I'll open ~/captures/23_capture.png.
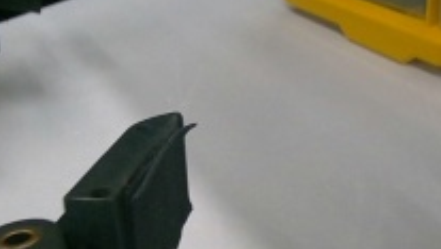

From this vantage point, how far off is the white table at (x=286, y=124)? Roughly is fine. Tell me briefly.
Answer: It's 0.25m away.
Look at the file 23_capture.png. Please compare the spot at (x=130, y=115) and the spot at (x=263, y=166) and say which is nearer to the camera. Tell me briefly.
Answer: The nearer one is the spot at (x=263, y=166).
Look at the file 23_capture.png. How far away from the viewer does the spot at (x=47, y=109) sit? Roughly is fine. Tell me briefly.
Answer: About 0.31m from the camera.
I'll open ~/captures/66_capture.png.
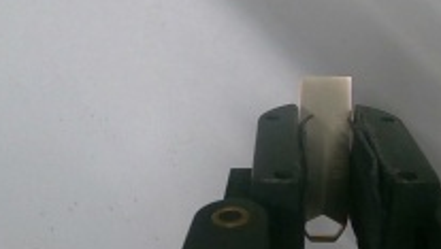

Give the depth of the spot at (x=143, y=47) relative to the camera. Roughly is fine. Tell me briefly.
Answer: It's about 0.16m away.
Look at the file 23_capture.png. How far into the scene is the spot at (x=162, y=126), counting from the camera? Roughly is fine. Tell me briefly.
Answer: Maybe 0.10m.
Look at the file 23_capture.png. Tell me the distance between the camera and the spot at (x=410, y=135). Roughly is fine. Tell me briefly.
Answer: I'd say 0.22m.
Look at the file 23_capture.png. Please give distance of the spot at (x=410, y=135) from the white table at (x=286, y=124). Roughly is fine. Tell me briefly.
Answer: approx 0.06m
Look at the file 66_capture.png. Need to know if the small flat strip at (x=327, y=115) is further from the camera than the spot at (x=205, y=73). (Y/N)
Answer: N
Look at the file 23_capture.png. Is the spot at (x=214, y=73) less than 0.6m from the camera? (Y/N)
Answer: Y
